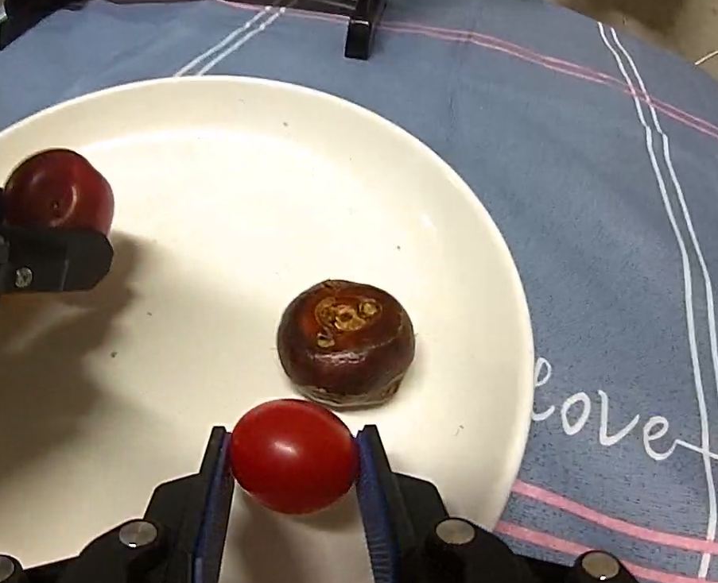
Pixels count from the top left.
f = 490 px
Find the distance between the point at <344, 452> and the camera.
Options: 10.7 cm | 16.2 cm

10.7 cm

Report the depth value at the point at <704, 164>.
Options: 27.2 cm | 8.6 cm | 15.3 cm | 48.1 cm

27.2 cm

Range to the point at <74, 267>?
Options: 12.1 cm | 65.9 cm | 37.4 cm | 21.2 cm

12.1 cm

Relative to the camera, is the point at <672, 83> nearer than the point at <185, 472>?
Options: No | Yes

No

